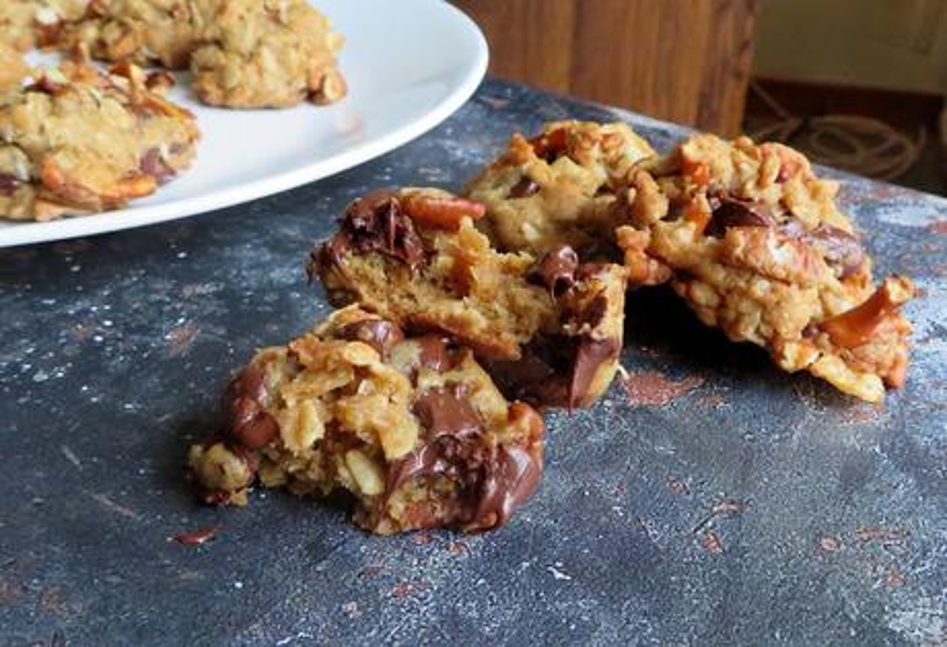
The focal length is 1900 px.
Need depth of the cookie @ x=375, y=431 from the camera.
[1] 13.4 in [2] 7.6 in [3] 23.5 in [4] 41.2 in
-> 1
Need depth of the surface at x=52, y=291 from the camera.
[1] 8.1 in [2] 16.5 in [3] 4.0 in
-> 2
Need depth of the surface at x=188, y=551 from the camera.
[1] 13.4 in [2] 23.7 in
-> 1
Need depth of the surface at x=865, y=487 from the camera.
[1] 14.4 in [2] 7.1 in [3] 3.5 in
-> 1
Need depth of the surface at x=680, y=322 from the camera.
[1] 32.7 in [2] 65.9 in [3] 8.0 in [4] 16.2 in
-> 4
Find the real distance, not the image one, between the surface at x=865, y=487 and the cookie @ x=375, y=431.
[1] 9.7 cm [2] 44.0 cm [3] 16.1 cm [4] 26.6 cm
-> 1
